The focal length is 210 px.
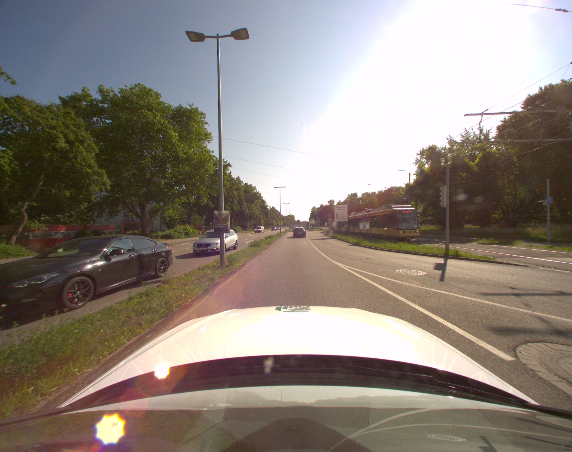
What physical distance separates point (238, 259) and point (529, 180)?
41.1m

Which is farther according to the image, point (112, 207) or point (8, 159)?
point (112, 207)

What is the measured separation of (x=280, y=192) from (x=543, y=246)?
32381 mm

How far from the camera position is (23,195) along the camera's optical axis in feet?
50.8

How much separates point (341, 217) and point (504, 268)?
2382 cm

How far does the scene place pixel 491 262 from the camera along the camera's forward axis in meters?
8.32

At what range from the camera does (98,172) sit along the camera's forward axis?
16100 millimetres

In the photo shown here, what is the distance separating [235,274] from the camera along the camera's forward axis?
6916 mm

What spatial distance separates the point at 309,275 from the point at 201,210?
1776 inches

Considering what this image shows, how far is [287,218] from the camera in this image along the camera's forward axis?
6770 cm

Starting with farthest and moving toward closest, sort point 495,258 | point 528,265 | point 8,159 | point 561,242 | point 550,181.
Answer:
point 550,181 > point 561,242 > point 8,159 > point 495,258 > point 528,265

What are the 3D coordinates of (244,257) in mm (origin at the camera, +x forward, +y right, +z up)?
(9971, -2114, -1481)

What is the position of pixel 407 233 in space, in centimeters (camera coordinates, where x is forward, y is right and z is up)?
(1870, 1023, -79)

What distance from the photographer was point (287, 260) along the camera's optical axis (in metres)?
9.93

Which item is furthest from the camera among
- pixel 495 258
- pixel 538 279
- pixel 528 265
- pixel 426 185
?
pixel 426 185

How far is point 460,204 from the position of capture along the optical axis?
31.4 metres

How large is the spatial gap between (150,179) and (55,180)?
1786cm

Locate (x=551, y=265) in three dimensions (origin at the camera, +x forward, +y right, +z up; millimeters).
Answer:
(7625, 9324, -1434)

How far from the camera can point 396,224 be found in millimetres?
19224

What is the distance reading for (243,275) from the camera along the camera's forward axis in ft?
21.9

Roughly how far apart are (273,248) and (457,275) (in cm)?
1101

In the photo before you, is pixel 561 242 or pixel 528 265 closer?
pixel 528 265
